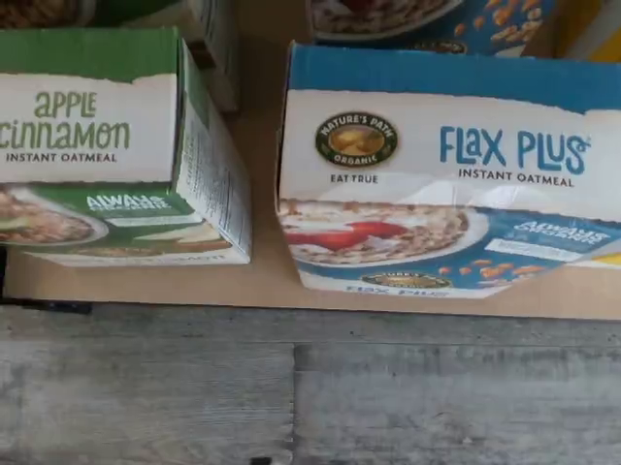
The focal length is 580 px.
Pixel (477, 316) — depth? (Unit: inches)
18.7 inches
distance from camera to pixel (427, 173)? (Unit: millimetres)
202 millimetres
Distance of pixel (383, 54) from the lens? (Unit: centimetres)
21.5 centimetres
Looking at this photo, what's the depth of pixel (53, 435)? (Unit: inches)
18.8 inches
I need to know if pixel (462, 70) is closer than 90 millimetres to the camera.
no
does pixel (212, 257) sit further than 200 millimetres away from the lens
yes
